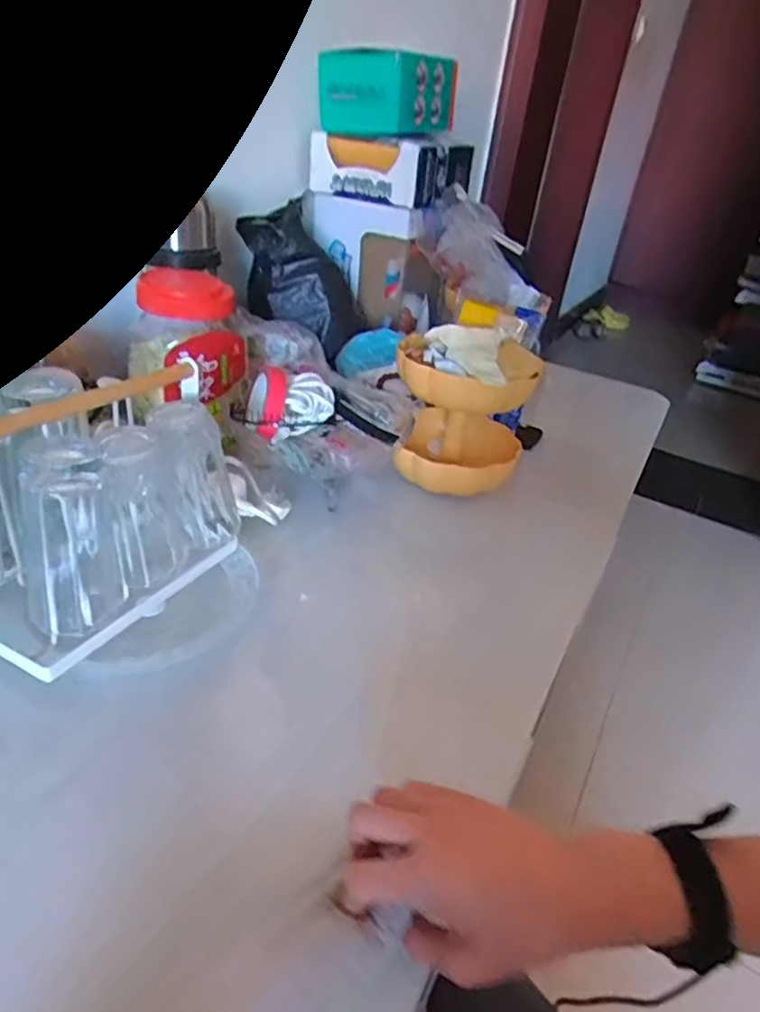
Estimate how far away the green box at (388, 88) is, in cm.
111.7
